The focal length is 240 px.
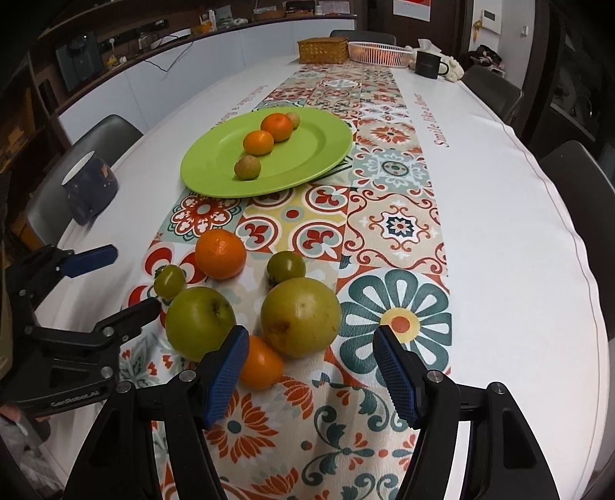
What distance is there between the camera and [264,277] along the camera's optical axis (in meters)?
0.182

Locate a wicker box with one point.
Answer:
(321, 50)

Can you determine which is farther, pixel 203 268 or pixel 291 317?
pixel 203 268

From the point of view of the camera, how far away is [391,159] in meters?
0.256

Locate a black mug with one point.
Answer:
(429, 65)

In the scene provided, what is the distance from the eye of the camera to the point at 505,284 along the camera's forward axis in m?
0.163

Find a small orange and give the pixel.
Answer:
(261, 364)

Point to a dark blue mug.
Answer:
[88, 189]

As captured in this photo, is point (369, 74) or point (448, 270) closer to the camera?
point (448, 270)

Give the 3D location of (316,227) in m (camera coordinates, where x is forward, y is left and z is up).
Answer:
(0.205, -0.004, 0.033)

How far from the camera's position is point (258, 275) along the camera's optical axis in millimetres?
184

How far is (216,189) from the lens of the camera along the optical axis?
21.7 cm

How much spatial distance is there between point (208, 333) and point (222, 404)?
55 mm

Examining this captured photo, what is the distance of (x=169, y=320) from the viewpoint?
0.123 meters

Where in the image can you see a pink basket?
[379, 53]

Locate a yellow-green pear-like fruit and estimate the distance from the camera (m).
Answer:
[301,317], 0.117 m

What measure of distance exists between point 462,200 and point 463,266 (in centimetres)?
9.0

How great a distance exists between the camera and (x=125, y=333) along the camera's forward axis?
0.106 meters

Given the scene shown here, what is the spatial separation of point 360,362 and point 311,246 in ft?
0.322

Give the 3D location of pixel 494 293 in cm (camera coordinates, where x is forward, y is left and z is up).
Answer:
(16.0, -15.9, -2.5)

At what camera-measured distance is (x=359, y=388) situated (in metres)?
0.136

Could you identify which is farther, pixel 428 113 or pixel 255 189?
pixel 428 113

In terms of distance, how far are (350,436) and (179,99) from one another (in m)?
1.486
